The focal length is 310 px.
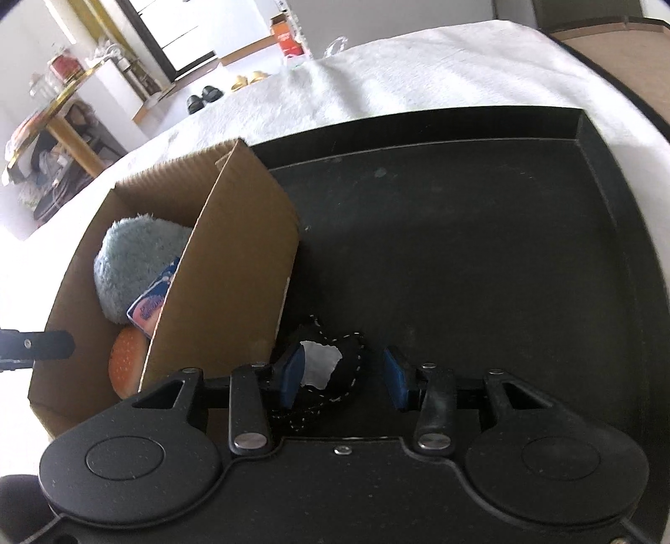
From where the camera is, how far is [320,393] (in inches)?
5.95

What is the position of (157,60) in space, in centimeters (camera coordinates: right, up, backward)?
(-180.1, 209.4, -204.3)

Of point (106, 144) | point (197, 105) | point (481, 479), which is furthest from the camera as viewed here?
point (197, 105)

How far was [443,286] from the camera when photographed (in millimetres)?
181

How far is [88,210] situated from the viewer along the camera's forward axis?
1.546 feet

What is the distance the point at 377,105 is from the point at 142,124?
2637 millimetres

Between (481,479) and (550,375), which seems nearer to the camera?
(481,479)

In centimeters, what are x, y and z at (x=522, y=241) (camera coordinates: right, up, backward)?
(11.6, 2.3, -17.8)

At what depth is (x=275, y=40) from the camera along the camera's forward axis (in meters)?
1.851

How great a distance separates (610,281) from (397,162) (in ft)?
0.614

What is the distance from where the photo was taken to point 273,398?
0.087 meters

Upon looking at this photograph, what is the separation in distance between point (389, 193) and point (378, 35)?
129.9 cm

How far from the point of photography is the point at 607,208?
16.5cm

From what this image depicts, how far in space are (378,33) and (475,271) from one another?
137.0 centimetres

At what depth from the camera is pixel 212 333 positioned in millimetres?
132

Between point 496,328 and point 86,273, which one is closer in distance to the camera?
point 496,328

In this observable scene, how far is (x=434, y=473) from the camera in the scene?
0.155ft

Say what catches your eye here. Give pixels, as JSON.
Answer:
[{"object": "gold-legged round table", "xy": [60, 102]}]
